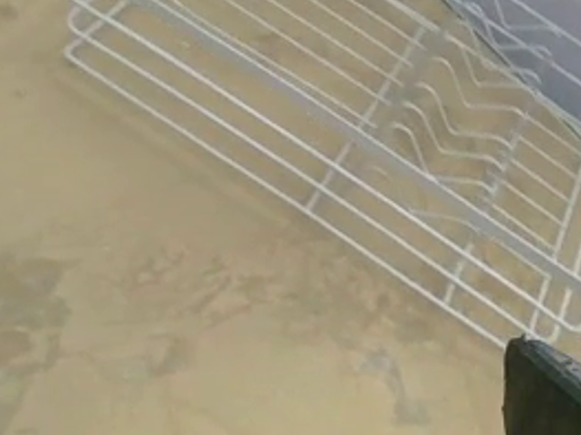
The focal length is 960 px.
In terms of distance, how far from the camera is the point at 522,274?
70.9 cm

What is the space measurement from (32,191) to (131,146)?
0.265 feet

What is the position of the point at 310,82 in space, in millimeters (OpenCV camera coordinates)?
(15, -105, 743)

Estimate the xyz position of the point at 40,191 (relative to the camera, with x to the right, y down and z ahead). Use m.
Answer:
(-0.154, -0.016, 0.581)

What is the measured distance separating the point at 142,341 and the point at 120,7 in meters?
0.282

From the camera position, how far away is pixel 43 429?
1.612 ft

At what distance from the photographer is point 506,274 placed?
70.1 centimetres

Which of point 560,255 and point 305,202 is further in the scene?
point 560,255

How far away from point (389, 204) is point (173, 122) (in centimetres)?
16.3

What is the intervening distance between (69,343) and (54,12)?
0.883ft

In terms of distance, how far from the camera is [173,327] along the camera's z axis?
0.560m

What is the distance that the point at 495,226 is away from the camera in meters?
0.569

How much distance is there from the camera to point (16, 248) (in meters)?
0.549

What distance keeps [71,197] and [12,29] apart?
0.146 metres

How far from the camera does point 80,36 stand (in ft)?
2.173

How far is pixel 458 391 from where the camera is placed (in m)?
0.618

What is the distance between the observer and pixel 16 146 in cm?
59.3

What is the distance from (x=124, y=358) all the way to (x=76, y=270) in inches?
2.43

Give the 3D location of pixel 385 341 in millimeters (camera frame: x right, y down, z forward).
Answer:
(61, 79, 619)
